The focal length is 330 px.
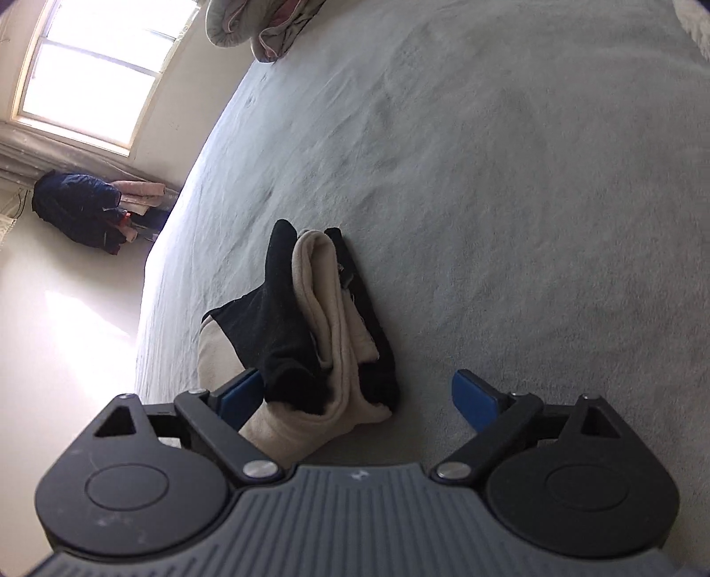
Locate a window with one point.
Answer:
[98, 67]

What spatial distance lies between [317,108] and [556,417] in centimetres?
40.2

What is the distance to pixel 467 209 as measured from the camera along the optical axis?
0.543ft

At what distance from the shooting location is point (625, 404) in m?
0.086

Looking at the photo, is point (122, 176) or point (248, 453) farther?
point (122, 176)

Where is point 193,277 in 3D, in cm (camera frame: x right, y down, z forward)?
(-34.6, -3.7, 63.9)

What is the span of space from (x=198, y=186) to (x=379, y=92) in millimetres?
898

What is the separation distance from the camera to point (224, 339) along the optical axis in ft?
0.790

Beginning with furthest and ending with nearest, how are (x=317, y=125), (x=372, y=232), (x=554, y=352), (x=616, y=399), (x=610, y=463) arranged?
(x=317, y=125)
(x=372, y=232)
(x=554, y=352)
(x=616, y=399)
(x=610, y=463)

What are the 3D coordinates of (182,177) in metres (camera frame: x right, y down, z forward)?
(-1.408, -0.941, 2.278)

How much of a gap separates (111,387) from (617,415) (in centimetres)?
229.4

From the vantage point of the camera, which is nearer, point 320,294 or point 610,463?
point 610,463

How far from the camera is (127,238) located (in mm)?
2108

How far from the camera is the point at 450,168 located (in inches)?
7.12

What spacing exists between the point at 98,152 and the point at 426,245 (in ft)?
9.375

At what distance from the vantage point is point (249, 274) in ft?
1.261

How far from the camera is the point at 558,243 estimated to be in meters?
0.122

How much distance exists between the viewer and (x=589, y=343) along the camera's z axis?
10.3cm
